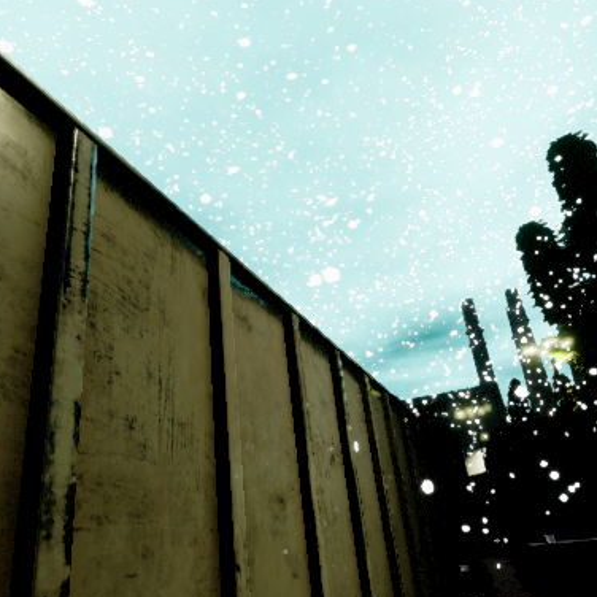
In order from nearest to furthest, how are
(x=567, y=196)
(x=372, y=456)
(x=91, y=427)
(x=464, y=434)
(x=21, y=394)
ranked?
(x=21, y=394) → (x=91, y=427) → (x=372, y=456) → (x=567, y=196) → (x=464, y=434)

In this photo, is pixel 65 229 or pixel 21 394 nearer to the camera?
pixel 21 394

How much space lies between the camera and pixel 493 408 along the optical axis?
60.5 meters

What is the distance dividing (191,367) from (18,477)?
1113 millimetres

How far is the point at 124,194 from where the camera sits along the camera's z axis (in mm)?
2377

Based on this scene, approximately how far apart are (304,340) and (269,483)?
5.07 feet

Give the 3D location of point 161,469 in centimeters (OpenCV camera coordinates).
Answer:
(-58, 72, 213)

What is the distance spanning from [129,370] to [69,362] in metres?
0.42

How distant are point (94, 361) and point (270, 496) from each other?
62.7 inches

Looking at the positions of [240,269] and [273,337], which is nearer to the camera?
[240,269]

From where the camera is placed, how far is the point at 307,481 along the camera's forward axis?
350 cm

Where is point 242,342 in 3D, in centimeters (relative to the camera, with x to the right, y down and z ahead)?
(-35, 28, 320)

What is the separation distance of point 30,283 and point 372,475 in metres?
4.57

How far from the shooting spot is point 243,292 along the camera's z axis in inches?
134

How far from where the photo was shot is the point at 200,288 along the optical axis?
2.86 m

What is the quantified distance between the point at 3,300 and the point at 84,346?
36 centimetres

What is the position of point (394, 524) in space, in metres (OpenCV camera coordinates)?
(1.12, 2.63, 5.89)

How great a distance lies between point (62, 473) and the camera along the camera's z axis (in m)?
1.55

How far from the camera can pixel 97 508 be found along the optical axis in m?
1.75

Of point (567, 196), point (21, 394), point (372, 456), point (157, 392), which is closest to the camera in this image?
point (21, 394)

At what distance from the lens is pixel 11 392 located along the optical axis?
154cm

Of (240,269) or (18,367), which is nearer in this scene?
(18,367)

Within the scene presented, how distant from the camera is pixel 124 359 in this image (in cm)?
208
